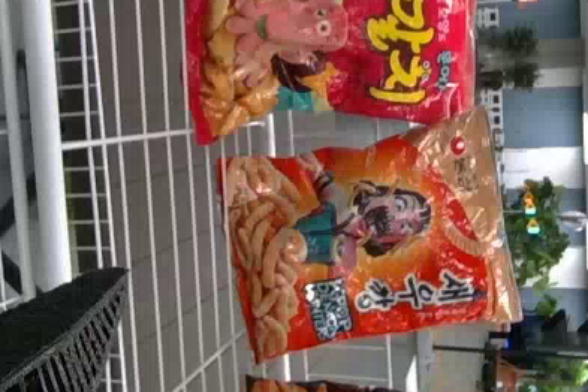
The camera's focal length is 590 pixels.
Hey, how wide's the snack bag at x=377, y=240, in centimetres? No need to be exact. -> 15 cm.
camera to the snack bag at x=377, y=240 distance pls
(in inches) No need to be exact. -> 17 in.
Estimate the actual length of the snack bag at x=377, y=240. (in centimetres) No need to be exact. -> 21 cm.
